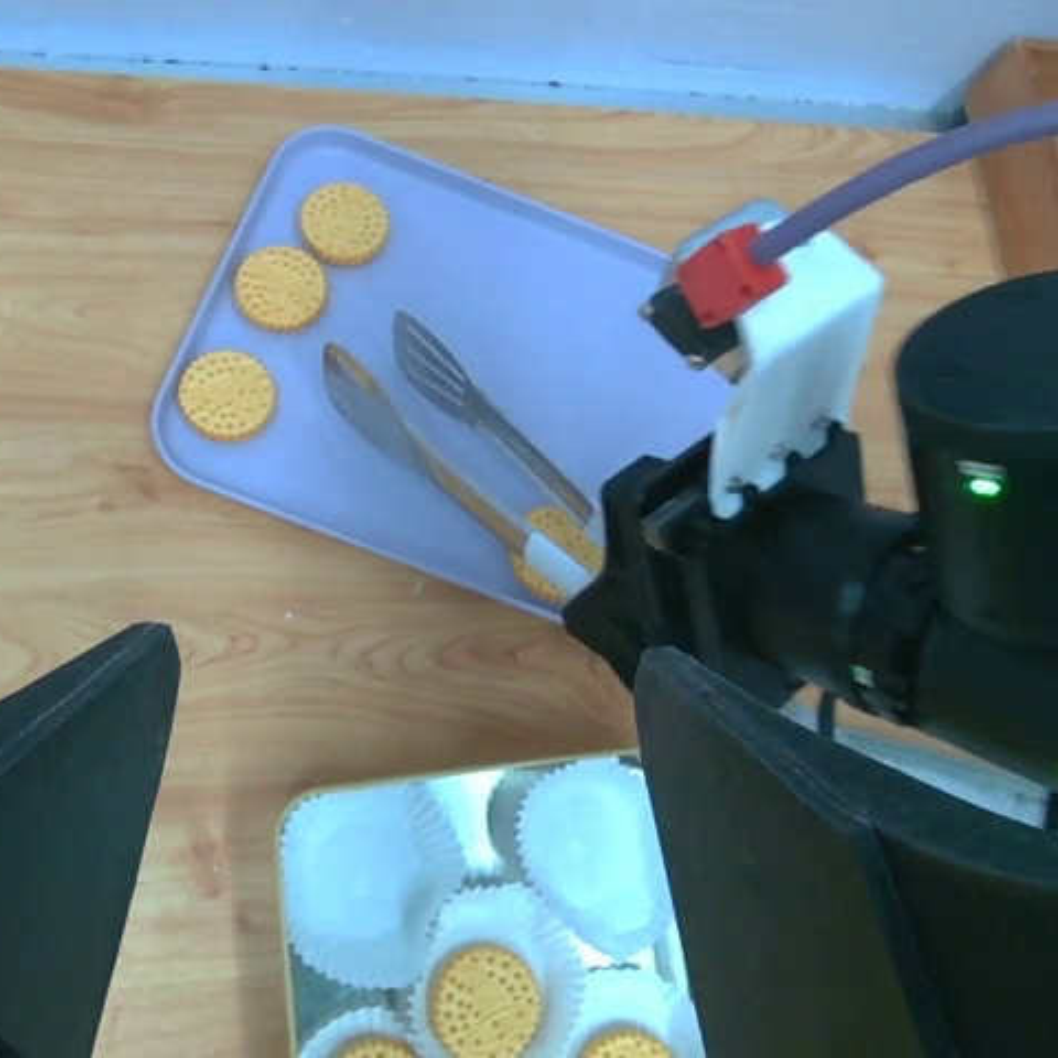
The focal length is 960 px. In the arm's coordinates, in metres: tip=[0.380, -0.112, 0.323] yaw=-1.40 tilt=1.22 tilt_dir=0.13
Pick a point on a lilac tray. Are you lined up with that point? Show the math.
Lilac tray: at (523, 281)
Going straight down, the gripper lands at: (323, 789)
Error right in the picture ≈ 0.097 m
Error up in the picture ≈ 0.278 m
Picture right, in the arm's axes = (cos(yaw), sin(yaw)) = (cos(-1.40), sin(-1.40)) = (0.170, -0.985)
Picture up, in the arm's axes = (-sin(yaw), cos(yaw)) = (0.985, 0.170)
Move = error right × picture right + error up × picture up = 0.097 × (0.170, -0.985) + 0.278 × (0.985, 0.170) = (0.290, -0.048) m
Goal = tip + move = (0.380, -0.112) + (0.290, -0.048) = (0.670, -0.160) m
Distance to move = √(0.290² + (-0.048)²) = 0.294 m
Lined up (within 0.02 m)? 0.294 ≥ 0.02, so no
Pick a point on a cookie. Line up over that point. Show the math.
Cookie: at (340, 210)
Going straight down, the gripper lands at: (323, 789)
Error right in the picture ≈ -0.005 m
Error up in the picture ≈ 0.304 m
Picture right, in the arm's axes = (cos(yaw), sin(yaw)) = (cos(-1.40), sin(-1.40)) = (0.170, -0.985)
Picture up, in the arm's axes = (-sin(yaw), cos(yaw)) = (0.985, 0.170)
Move = error right × picture right + error up × picture up = -0.005 × (0.170, -0.985) + 0.304 × (0.985, 0.170) = (0.299, 0.057) m
Goal = tip + move = (0.380, -0.112) + (0.299, 0.057) = (0.679, -0.055) m
Distance to move = √(0.299² + 0.057²) = 0.304 m
Lined up to begin with (within 0.02 m)? 0.304 ≥ 0.02, so no
